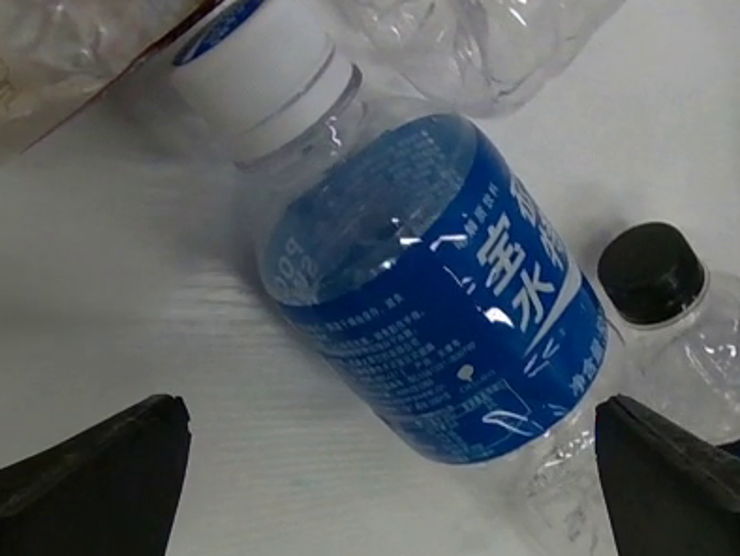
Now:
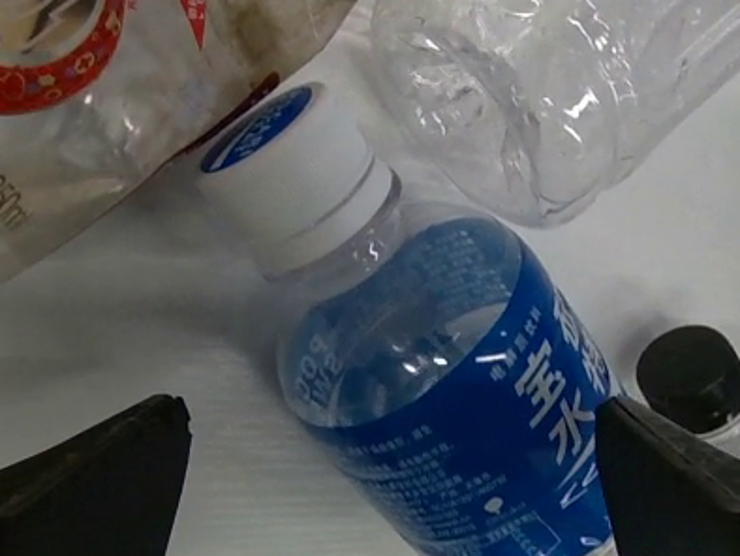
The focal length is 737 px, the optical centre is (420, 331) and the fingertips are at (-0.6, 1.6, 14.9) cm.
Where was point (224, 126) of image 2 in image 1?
[192, 24]
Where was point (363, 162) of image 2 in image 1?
[324, 50]
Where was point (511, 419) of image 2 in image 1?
[476, 287]
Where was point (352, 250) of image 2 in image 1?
[316, 135]
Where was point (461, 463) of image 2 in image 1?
[432, 330]
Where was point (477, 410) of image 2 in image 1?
[444, 278]
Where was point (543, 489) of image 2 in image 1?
[510, 356]
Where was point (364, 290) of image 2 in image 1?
[331, 180]
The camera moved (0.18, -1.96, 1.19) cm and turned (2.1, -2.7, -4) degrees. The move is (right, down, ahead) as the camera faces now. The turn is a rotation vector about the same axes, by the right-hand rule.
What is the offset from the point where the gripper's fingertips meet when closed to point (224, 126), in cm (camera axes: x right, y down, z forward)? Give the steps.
Same point in image 1: (192, 24)
Lens distortion: small
Without the rotation = (192, 24) rotated by (-2.1, 2.7, 4) degrees = (253, 45)
Shift in y = 45 − 126 = -81 px
Pixels from centre = 45 − 331 = -286 px
Depth = (focal length × move down − pixels from centre × move ahead) ÷ shift = (737 × (-1.96) − (-286) × 1.19) ÷ (-81) = (-1444.52 − (-340.34)) ÷ (-81) = -1104.18 ÷ (-81) = 13.6 cm
Right of the camera = (x − centre x) × depth ÷ focal length = (224 − 420) × 13.6 ÷ 737 = -3.6 cm
Down from the camera = (y − centre y) × depth ÷ focal length = (126 − 331) × 13.6 ÷ 737 = -3.8 cm
Offset = (right, down, depth) − fingertips = (-3.6, -3.8, 13.6) − (-0.6, 1.6, 14.9) = (-3.0, -5.4, -1.3) cm
Is that point where the fingertips would close? no
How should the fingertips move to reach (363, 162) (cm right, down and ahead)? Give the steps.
Same point in image 1: (324, 50)
Lens distortion: small
Without the rotation = (324, 50) rotated by (-2.1, 2.7, 4) degrees = (379, 77)
Shift in y = 77 − 162 = -85 px
Pixels from centre = 77 − 331 = -254 px
Depth = (focal length × move down − pixels from centre × move ahead) ÷ shift = (737 × (-1.96) − (-254) × 1.19) ÷ (-85) = (-1444.52 − (-302.26)) ÷ (-85) = -1142.26 ÷ (-85) = 13.4 cm
Right of the camera = (x − centre x) × depth ÷ focal length = (363 − 420) × 13.4 ÷ 737 = -1.0 cm
Down from the camera = (y − centre y) × depth ÷ focal length = (162 − 331) × 13.4 ÷ 737 = -3.1 cm
Offset = (right, down, depth) − fingertips = (-1.0, -3.1, 13.4) − (-0.6, 1.6, 14.9) = (-0.4, -4.7, -1.5) cm
Is that point where the fingertips would close? no
